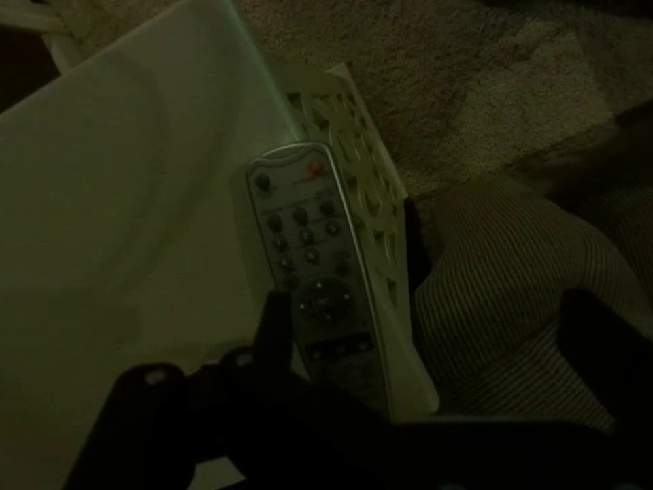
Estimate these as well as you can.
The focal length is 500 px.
Q: Compute the depth of point (288, 303) in camera coordinates.
A. 11.3 inches
B. 5.9 inches
C. 21.8 inches
D. 3.0 inches
A: B. 5.9 inches
Q: Check if point (373, 138) is closer to camera than point (524, 364).
A. Yes
B. No
A: B. No
Q: When you look at this picture and think about how far things are from the camera, which would you say is nearer, point (117, 30) or point (166, 136)?
A. point (117, 30)
B. point (166, 136)
A: B. point (166, 136)
Q: Which is more close to camera, point (388, 94) or point (75, 188)?
A. point (75, 188)
B. point (388, 94)
A: A. point (75, 188)
Q: Determine the distance from point (288, 303) to point (388, 94).
A. 17.0 inches
B. 33.3 inches
C. 65.0 inches
A: B. 33.3 inches
